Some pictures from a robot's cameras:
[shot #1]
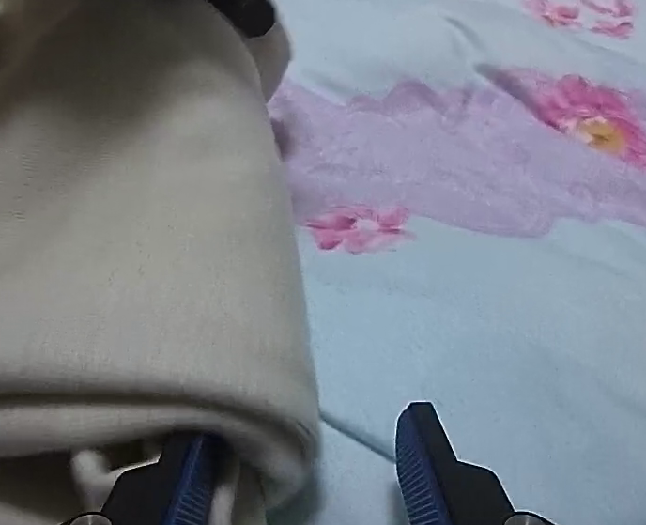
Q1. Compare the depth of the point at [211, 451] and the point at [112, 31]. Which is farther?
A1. point at [112, 31]

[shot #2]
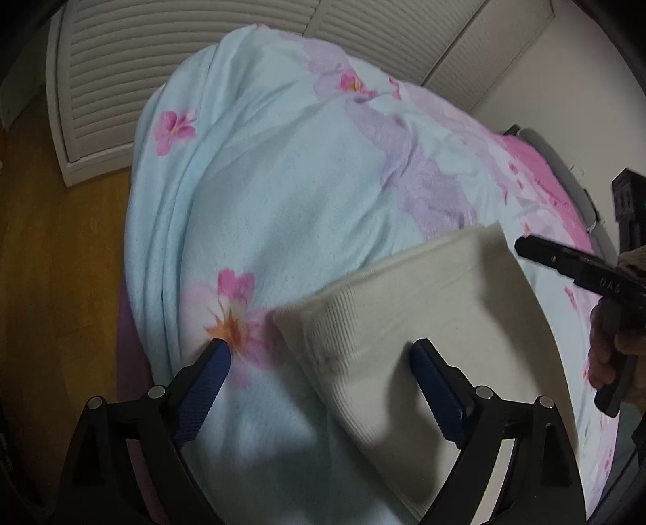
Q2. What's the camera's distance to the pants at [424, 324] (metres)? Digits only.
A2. 0.119

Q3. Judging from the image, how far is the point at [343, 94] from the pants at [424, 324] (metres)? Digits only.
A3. 0.248

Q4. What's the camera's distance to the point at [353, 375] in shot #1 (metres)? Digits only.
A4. 0.150

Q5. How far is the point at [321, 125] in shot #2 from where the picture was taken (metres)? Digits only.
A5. 0.166

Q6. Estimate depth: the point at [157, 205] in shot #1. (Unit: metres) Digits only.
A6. 0.133

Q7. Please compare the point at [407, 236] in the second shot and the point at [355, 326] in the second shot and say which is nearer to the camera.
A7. point at [355, 326] in the second shot

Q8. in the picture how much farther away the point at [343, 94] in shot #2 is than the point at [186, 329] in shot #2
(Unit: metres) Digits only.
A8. 0.124

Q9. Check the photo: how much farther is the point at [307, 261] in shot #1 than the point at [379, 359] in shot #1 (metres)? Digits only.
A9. 0.031

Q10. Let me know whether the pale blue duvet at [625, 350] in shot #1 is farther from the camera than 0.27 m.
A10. no

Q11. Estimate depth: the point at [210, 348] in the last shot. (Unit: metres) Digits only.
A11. 0.090

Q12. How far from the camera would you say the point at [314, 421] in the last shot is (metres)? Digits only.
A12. 0.089

